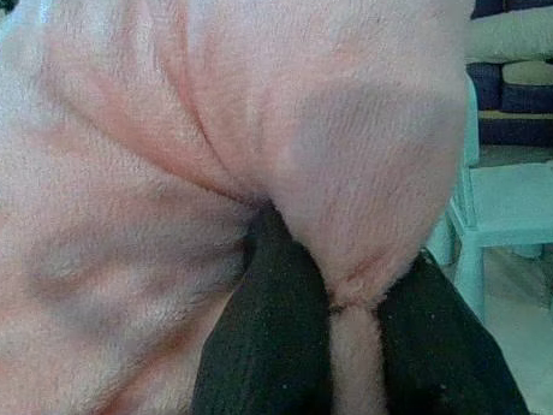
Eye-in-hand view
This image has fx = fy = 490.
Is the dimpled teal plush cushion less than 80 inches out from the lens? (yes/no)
not in the image

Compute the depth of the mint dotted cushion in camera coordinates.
not in this picture

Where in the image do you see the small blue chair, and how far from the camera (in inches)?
(519, 225), 39.2 inches

